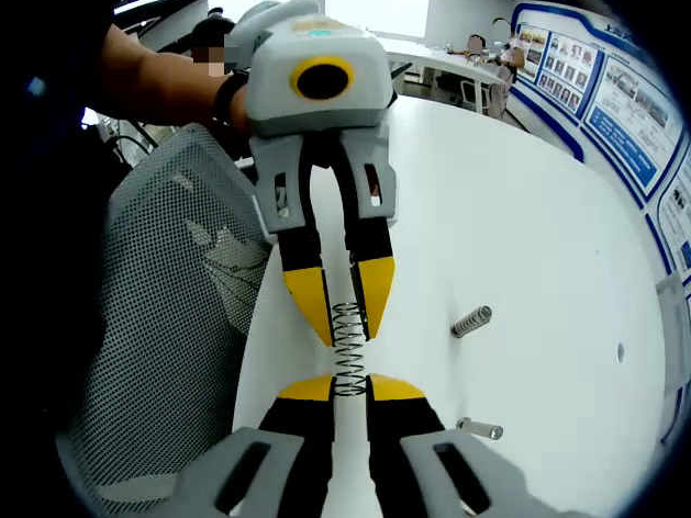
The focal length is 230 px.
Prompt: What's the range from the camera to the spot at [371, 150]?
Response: I'd estimate 0.127 m.

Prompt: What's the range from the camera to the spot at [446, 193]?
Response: I'd estimate 0.304 m.

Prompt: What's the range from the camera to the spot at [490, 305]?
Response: I'd estimate 0.216 m.

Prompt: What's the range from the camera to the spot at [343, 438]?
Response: I'd estimate 0.154 m.

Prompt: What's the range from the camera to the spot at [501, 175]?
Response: I'd estimate 0.343 m.

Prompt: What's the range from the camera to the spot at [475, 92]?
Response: I'd estimate 1.437 m.

